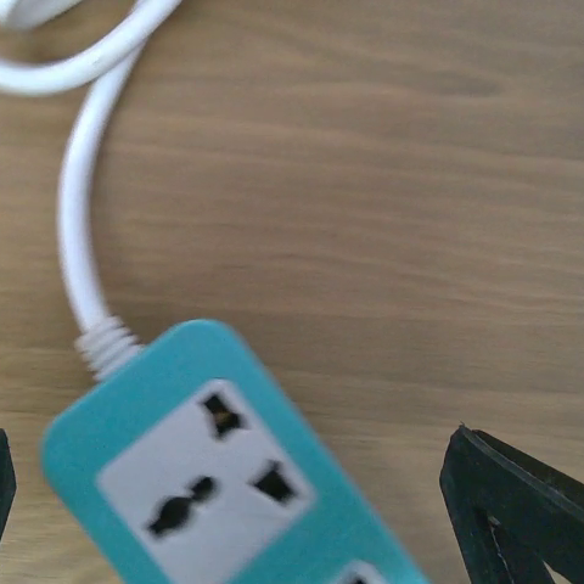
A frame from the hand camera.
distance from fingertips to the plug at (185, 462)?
Around 9 millimetres.
